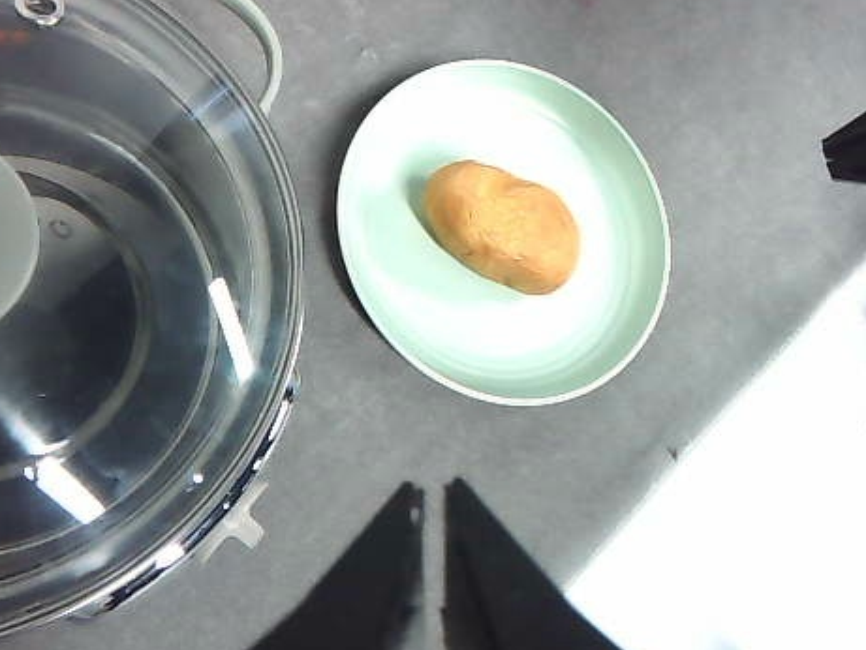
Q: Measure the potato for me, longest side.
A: About 92 mm
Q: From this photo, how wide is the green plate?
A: About 205 mm
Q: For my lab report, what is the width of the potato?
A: About 55 mm
